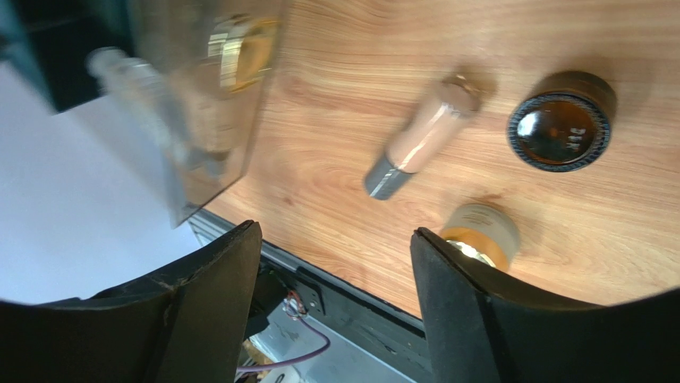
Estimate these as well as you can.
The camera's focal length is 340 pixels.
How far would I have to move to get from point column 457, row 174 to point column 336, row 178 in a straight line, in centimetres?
Just about 13.6cm.
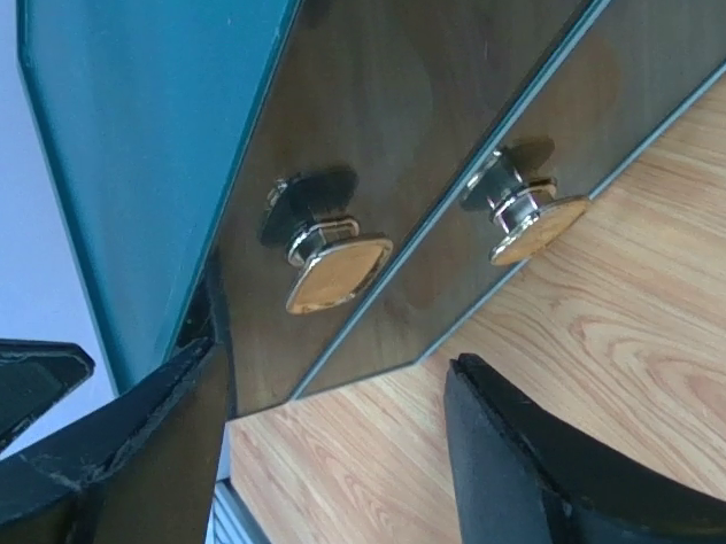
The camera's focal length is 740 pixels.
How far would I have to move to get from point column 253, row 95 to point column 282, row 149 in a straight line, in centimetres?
Just about 2.0cm.
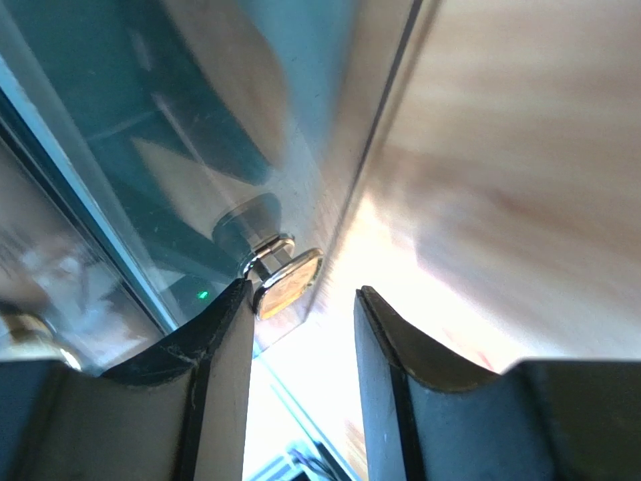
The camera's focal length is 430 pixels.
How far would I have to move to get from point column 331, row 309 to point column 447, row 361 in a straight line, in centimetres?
Just about 18.2cm.
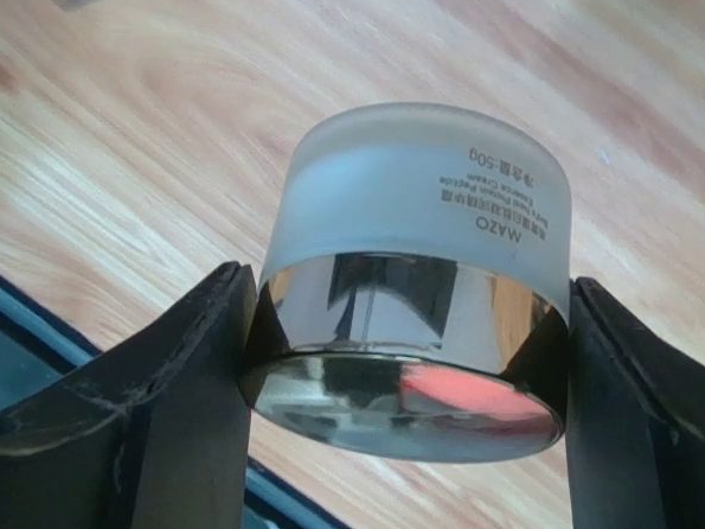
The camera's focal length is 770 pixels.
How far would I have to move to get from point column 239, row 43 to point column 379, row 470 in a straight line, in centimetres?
Just about 21.3cm.
